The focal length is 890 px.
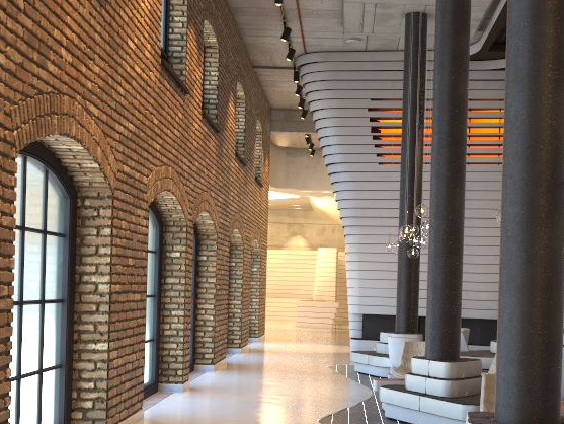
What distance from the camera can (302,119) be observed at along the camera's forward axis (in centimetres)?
2432

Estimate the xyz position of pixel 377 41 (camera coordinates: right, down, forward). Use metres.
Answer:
(1.83, -3.24, 17.31)

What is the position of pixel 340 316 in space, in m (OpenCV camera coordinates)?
(2.42, 4.32, 36.57)

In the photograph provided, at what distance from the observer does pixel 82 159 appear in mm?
7610

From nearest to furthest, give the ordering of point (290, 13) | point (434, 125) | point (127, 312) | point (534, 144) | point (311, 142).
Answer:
point (534, 144) < point (127, 312) < point (434, 125) < point (290, 13) < point (311, 142)

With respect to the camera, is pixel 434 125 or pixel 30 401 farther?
pixel 434 125

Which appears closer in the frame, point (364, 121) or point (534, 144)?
point (534, 144)

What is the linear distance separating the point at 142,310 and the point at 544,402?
212 inches

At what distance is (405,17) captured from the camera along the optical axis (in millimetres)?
15110

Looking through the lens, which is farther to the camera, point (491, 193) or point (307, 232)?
point (307, 232)

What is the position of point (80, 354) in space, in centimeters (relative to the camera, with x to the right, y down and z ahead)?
(-180, 128, 806)

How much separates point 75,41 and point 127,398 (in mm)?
3585

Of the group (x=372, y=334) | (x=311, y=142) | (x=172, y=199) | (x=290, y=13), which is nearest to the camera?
(x=172, y=199)

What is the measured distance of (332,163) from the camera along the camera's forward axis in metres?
18.5

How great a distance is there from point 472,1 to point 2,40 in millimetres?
10096

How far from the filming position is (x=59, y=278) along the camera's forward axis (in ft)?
25.8

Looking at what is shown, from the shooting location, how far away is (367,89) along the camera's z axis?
59.5ft

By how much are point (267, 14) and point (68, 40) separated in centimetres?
946

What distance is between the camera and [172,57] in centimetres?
1173

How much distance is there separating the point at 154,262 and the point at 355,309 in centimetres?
737

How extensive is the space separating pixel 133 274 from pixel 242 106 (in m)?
9.93

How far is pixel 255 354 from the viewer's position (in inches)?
719

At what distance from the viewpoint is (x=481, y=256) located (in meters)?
17.4
